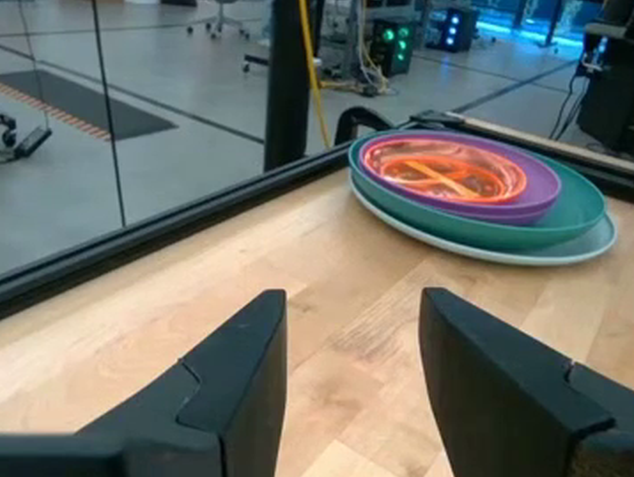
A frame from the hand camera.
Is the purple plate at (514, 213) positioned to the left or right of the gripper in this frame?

Relative to the gripper, the purple plate at (514, 213) is on the right.

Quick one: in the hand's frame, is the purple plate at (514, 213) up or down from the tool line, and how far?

The up/down move of the end effector in its own frame that lines it up with the purple plate at (514, 213) is 10.6 centimetres down.

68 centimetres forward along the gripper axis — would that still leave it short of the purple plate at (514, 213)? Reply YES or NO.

NO

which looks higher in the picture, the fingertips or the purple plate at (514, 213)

The purple plate at (514, 213) is higher in the picture.

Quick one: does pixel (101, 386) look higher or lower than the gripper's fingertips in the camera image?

Pixel (101, 386) is lower in the camera image.

